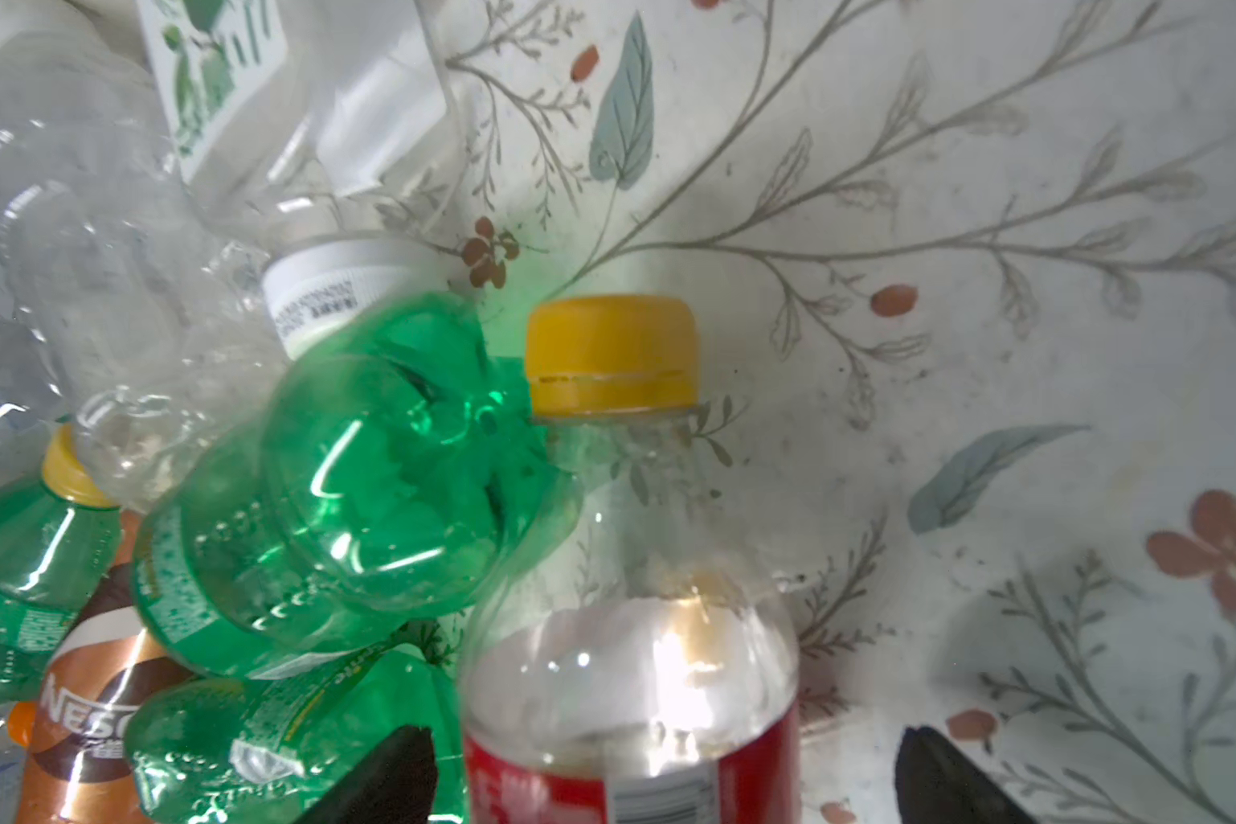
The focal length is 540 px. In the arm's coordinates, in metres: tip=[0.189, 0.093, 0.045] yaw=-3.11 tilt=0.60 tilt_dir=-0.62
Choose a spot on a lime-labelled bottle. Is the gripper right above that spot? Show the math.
Lime-labelled bottle: at (43, 531)
Spot straight below the gripper: (660, 756)
Gap right in the image ≈ -0.259 m
Gap up in the image ≈ 0.008 m
Image right, in the arm's axes = (cos(yaw), sin(yaw)) = (cos(-3.11), sin(-3.11)) = (-1.000, -0.032)
Image up, in the arm's axes = (-sin(yaw), cos(yaw)) = (0.032, -1.000)
Move = gap right × image right + gap up × image up = -0.259 × (-1.000, -0.032) + 0.008 × (0.032, -1.000) = (0.259, 0.000) m
New position = tip + move = (0.189, 0.093) + (0.259, 0.000) = (0.448, 0.093) m
Distance to move = √(0.259² + 0.000²) = 0.259 m
Lined up (within 0.02 m)? 0.259 ≥ 0.02, so no
